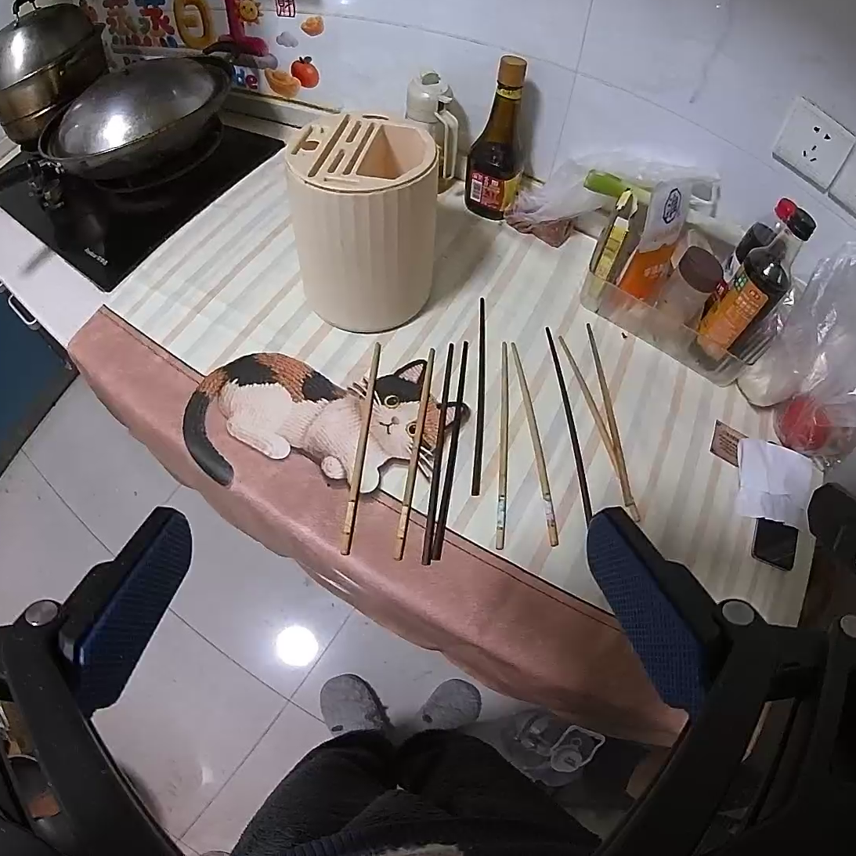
> Along the viewing direction, how far away is the black chopstick at column 432, row 503 (inches)?
17.7 inches.
> I'd like to know the width of the tall beige holder at column 363, row 175. Use inches.
5.5 inches.
> Q: distance between the darker chopstick at column 476, row 479 and the dark bottle at column 493, row 171 (inches)?
15.7 inches.
> Which of these two is further from the camera: the dark bottle at column 493, row 171, the darker chopstick at column 476, row 479?
The dark bottle.
> depth of the tall beige holder at column 363, row 175
Use inches.
16.7 inches.
